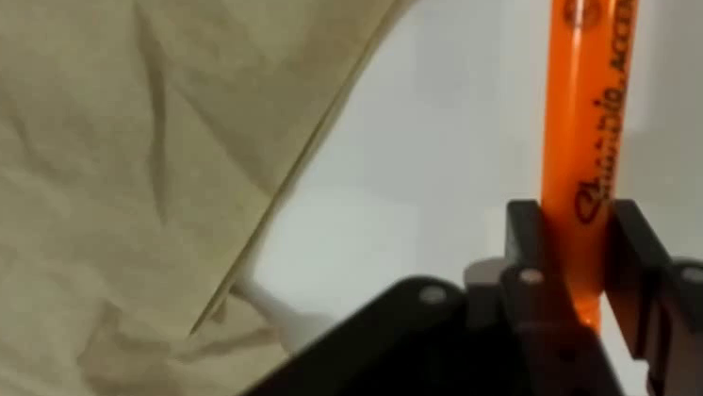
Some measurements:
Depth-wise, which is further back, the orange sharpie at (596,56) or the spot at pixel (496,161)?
The spot at pixel (496,161).

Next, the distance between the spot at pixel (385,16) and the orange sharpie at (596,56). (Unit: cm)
Approximately 6.0 cm.

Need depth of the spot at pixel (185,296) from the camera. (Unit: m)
Approximately 0.218 m.

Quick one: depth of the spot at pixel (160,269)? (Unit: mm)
Approximately 216 mm.

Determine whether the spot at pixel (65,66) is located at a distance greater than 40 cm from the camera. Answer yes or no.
No.

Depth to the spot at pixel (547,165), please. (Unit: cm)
Approximately 14.5 cm.

